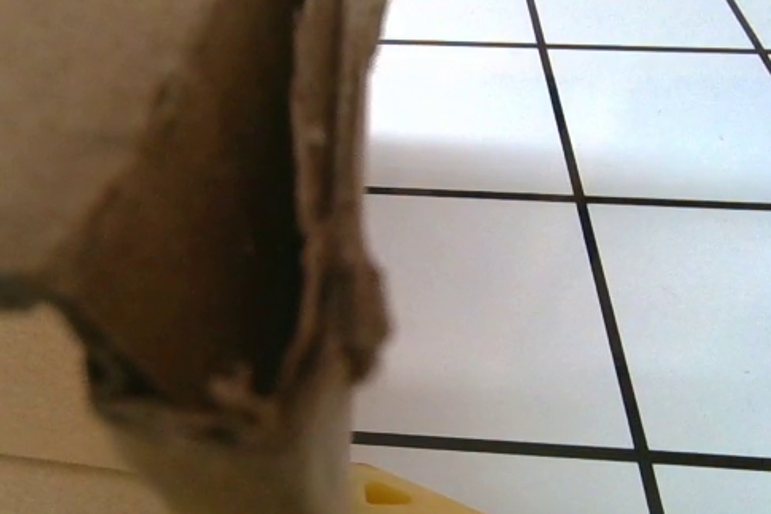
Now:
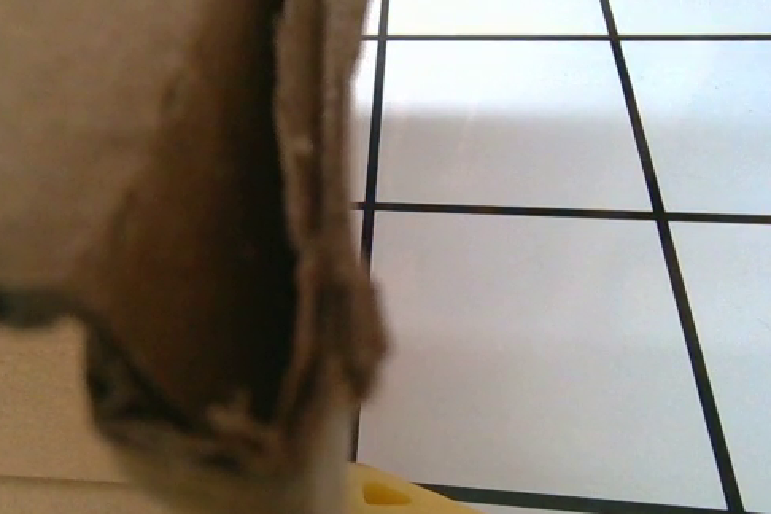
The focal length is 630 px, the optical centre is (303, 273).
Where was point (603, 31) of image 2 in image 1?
[532, 39]
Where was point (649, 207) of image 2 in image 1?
[570, 191]
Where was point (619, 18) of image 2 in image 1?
[546, 29]
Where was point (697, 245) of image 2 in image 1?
[610, 224]
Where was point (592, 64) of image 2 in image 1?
[522, 69]
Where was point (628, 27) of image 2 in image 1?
[555, 37]
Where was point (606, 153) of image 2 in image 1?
[533, 145]
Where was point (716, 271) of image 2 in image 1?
[626, 245]
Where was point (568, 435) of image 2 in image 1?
[494, 385]
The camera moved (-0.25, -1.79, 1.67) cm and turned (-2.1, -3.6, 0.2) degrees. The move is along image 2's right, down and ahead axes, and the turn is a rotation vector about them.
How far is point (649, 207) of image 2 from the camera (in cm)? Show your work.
Same point in image 1: (570, 191)
Lens distortion: small
Without the rotation = (570, 191) rotated by (2.1, 3.6, -0.2) degrees = (619, 164)
Shift in y = 164 − 207 = -43 px
Pixels from centre = 164 − 273 = -109 px
Depth = (focal length × move down − pixels from centre × move ahead) / shift = (630 × (-1.79) − (-109) × 1.67) / (-43) = (-1127.7 − (-182.03)) / (-43) = -945.67 / (-43) = 22.0 cm
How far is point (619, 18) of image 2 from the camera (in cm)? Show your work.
Same point in image 1: (546, 29)
Lens distortion: small
Without the rotation = (546, 29) rotated by (2.1, 3.6, -0.2) degrees = (596, -6)
Shift in y = -6 − 18 = -24 px
Pixels from centre = -6 − 273 = -279 px
Depth = (focal length × move down − pixels from centre × move ahead) / shift = (630 × (-1.79) − (-279) × 1.67) / (-24) = (-1127.7 − (-465.93)) / (-24) = -661.77 / (-24) = 27.6 cm
